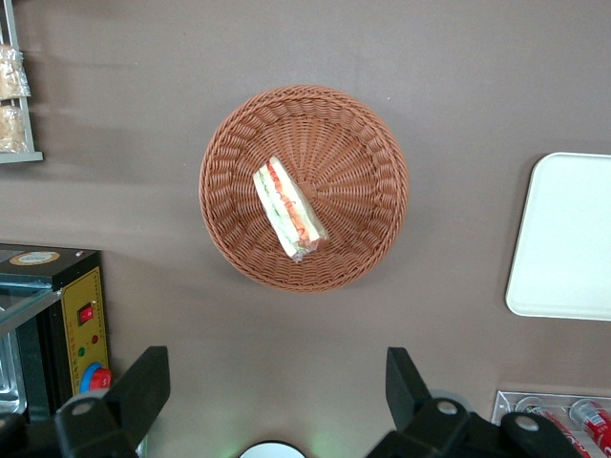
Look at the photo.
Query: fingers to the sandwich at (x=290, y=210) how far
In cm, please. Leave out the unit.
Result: 33.5
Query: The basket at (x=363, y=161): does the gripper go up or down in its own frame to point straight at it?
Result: up
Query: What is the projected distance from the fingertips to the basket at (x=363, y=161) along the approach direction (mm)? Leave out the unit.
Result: 406
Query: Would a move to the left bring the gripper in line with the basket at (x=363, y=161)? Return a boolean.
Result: False
